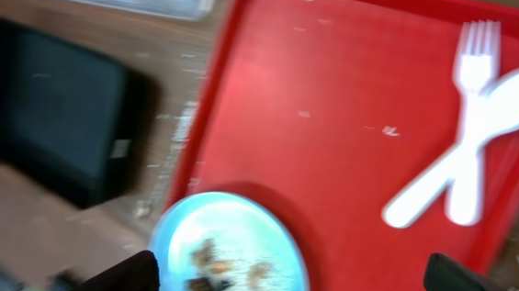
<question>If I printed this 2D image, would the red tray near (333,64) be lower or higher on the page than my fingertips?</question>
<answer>higher</answer>
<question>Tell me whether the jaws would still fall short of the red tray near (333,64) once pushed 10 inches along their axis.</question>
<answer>no</answer>
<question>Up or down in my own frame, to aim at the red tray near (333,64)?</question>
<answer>up</answer>
